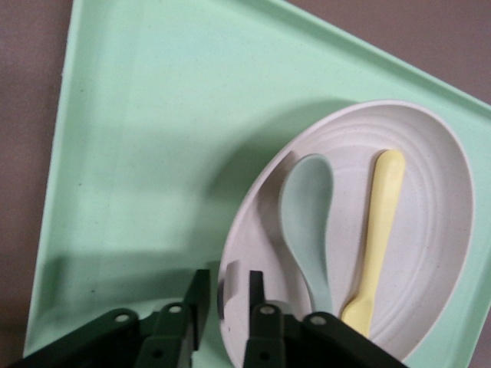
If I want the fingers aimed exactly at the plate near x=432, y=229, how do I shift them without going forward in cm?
15.2 right, then 2.4 up
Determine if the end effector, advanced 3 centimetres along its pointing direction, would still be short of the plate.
yes
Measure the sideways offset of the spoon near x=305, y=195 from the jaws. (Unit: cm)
3.9 right
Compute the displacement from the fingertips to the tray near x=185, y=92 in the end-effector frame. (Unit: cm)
2.0 left, then 10.9 up, then 1.3 back
